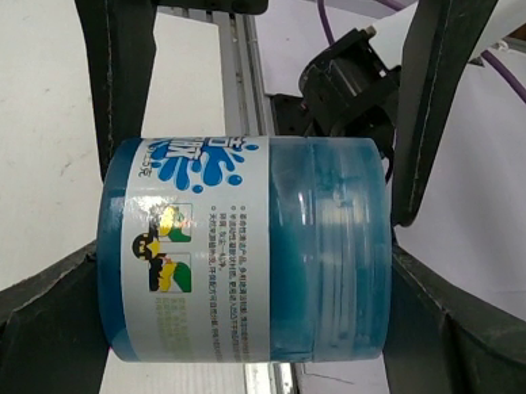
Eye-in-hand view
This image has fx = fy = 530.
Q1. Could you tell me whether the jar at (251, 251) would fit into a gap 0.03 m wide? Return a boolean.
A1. false

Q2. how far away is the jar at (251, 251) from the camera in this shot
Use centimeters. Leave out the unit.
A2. 12

